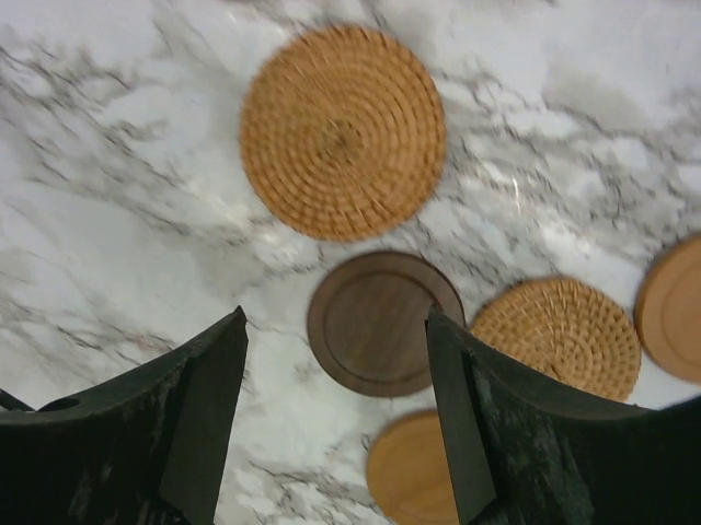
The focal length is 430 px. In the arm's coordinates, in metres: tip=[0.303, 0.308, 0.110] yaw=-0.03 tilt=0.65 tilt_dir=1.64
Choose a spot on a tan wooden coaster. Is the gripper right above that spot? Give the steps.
Tan wooden coaster: pixel (668, 312)
Going straight down, the gripper lands at: (355, 263)
Offset right in the image ≈ 0.169 m
Offset up in the image ≈ -0.026 m
Image right, in the arm's axes = (cos(yaw), sin(yaw)) = (cos(-0.03), sin(-0.03)) = (1.000, -0.030)
Image up, in the arm's axes = (-sin(yaw), cos(yaw)) = (0.030, 1.000)
Move = offset right · image right + offset up · image up = 0.169 · (1.000, -0.030) + (-0.026) · (0.030, 1.000) = (0.168, -0.031) m
Goal = tip + move = (0.303, 0.308) + (0.168, -0.031) = (0.471, 0.277) m
Length of the move = √(0.168² + (-0.031)²) = 0.171 m
Lined up (within 0.02 m)? 0.171 ≥ 0.02, so no
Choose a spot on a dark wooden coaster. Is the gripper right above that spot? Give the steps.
Dark wooden coaster: pixel (368, 308)
Going straight down, the gripper lands at: (355, 263)
Offset right in the image ≈ 0.007 m
Offset up in the image ≈ -0.026 m
Image right, in the arm's axes = (cos(yaw), sin(yaw)) = (cos(-0.03), sin(-0.03)) = (1.000, -0.030)
Image up, in the arm's axes = (-sin(yaw), cos(yaw)) = (0.030, 1.000)
Move = offset right · image right + offset up · image up = 0.007 · (1.000, -0.030) + (-0.026) · (0.030, 1.000) = (0.006, -0.026) m
Goal = tip + move = (0.303, 0.308) + (0.006, -0.026) = (0.309, 0.282) m
Length of the move = √(0.006² + (-0.026)²) = 0.027 m
Lined up (within 0.02 m)? 0.027 ≥ 0.02, so no
